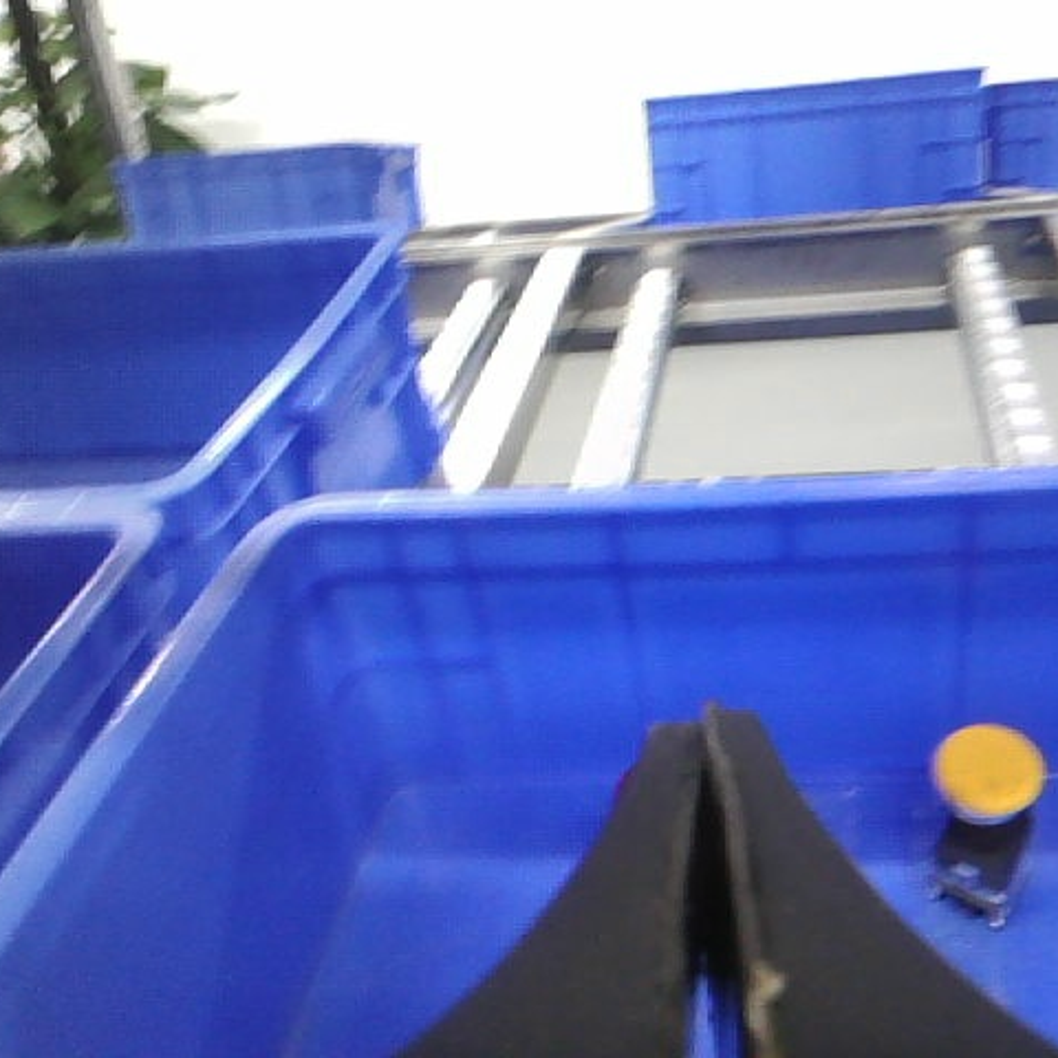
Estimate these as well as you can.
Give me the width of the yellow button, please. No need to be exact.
37 millimeters
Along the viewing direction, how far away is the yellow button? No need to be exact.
402 millimeters
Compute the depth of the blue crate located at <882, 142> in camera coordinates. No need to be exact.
1375 millimeters
